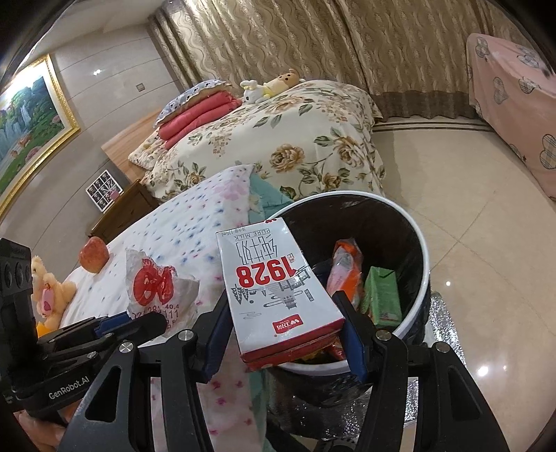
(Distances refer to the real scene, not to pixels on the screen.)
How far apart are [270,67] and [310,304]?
6.919 ft

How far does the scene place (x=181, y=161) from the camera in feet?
3.597

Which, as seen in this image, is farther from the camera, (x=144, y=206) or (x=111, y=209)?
(x=144, y=206)

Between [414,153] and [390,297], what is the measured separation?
121.7cm

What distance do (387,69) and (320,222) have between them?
1.780 meters

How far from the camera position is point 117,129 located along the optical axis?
1292 millimetres

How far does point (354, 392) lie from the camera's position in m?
0.130

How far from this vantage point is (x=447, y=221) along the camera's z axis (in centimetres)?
65.5

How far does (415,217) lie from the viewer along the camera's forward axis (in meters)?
0.734

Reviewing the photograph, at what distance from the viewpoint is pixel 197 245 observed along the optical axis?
26.3cm

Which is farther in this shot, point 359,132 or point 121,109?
point 121,109

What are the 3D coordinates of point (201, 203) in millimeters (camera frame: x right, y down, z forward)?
(-136, -59, 337)

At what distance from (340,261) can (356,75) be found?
1.805 m

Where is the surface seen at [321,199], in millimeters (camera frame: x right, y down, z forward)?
(49, -48, 260)

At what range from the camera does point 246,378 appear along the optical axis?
0.154 meters

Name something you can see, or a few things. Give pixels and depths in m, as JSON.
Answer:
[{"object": "milk carton", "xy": [278, 289], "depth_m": 0.103}]

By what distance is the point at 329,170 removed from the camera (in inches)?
30.80

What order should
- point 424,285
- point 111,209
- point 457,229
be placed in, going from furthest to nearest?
point 111,209 > point 457,229 > point 424,285
